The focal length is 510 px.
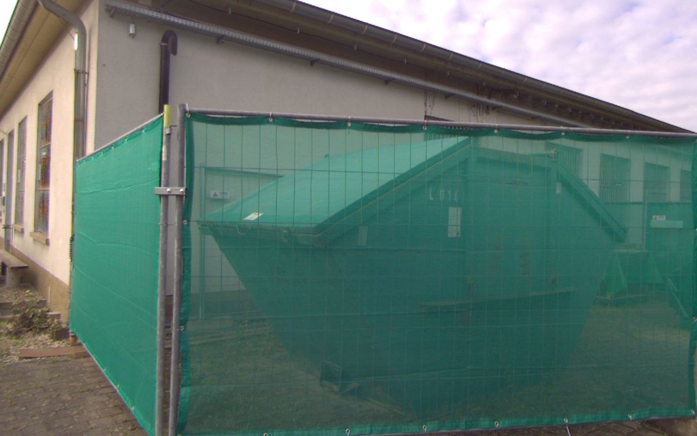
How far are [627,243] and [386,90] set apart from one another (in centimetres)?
548

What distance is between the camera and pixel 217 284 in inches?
258

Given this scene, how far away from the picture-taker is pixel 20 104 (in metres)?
10.3

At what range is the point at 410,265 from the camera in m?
3.28

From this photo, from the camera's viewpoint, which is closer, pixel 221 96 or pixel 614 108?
pixel 221 96

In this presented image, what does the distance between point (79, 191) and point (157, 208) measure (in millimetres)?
2678

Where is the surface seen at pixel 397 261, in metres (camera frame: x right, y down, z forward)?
(0.30, 0.26, 3.24)

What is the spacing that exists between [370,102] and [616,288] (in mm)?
5312

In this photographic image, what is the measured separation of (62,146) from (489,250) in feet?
19.1

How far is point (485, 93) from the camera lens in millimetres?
10039

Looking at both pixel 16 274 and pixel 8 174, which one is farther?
pixel 8 174

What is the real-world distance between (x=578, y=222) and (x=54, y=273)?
6.72 metres

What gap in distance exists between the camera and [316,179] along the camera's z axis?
3.00 meters

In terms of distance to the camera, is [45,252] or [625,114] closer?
[45,252]

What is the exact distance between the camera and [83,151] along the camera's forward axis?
15.9ft

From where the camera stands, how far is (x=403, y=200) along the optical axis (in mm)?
3236

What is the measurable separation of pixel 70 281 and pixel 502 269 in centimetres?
435

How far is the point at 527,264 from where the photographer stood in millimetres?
3383

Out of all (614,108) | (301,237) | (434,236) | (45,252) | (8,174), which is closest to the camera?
(301,237)

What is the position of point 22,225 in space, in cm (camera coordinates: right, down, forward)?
(-648, 14, 971)

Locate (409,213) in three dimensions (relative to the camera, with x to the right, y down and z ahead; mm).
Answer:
(381, -25, 3239)

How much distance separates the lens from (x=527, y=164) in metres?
3.37

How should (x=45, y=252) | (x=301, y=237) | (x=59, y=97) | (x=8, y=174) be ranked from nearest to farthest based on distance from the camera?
1. (x=301, y=237)
2. (x=59, y=97)
3. (x=45, y=252)
4. (x=8, y=174)
